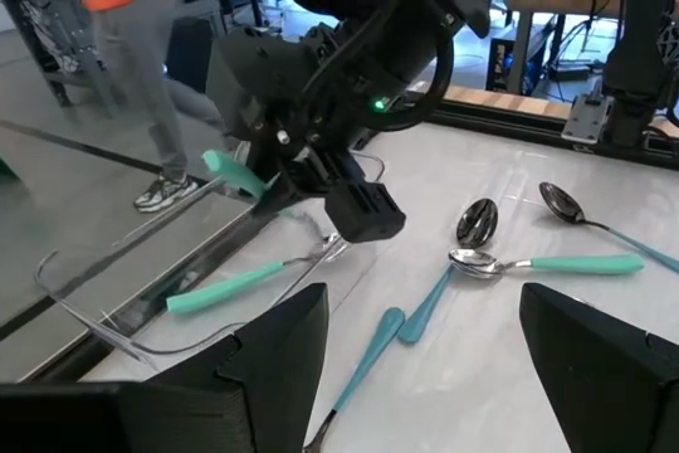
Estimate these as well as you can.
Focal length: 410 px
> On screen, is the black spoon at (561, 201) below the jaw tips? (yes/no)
No
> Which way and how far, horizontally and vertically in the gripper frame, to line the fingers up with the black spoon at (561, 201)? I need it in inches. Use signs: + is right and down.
[+7.6, +3.0]
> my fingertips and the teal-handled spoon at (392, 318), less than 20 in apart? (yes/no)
Yes
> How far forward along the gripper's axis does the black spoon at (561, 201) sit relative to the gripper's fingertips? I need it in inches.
14.3
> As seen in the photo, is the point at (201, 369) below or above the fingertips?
Below
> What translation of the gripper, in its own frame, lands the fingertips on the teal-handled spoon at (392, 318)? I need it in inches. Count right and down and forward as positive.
[-0.2, +5.8, +8.9]
